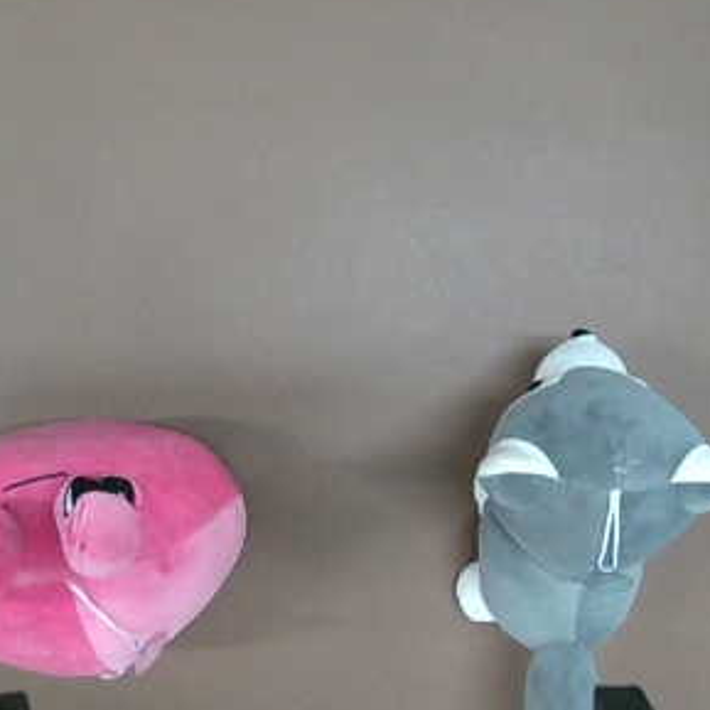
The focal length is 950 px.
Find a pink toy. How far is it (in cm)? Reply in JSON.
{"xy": [72, 541], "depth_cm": 44.7}
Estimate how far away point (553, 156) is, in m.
0.626
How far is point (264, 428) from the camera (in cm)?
63.0
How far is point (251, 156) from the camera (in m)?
0.619
